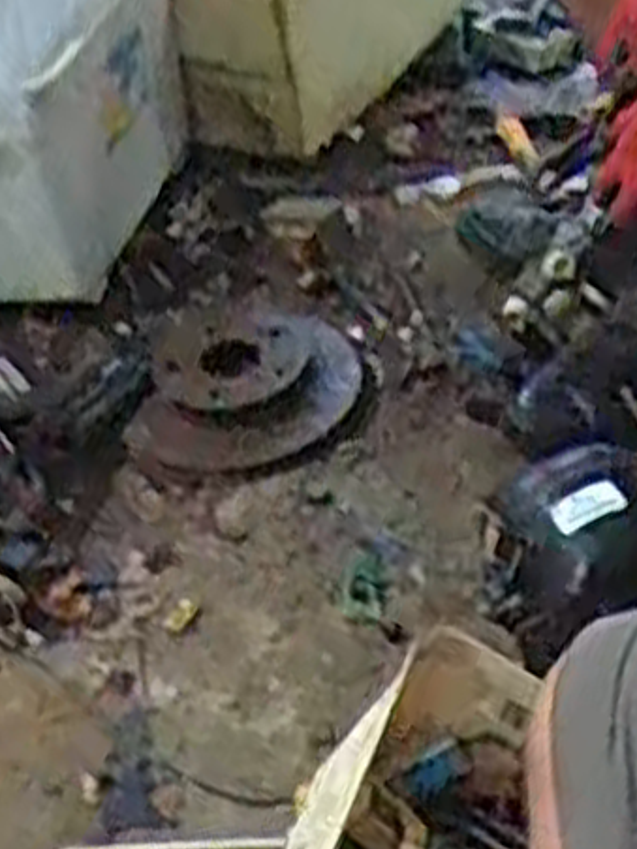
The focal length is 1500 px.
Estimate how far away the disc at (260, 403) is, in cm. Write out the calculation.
Opposite edges: (137, 409), (357, 409)
Actual size ≈ 21.7 cm
Size in the image = 357 - 137 = 220 px
Depth = focal length * actual size / size in the image = 1500 * 21.7 / 220 = 148.0 cm
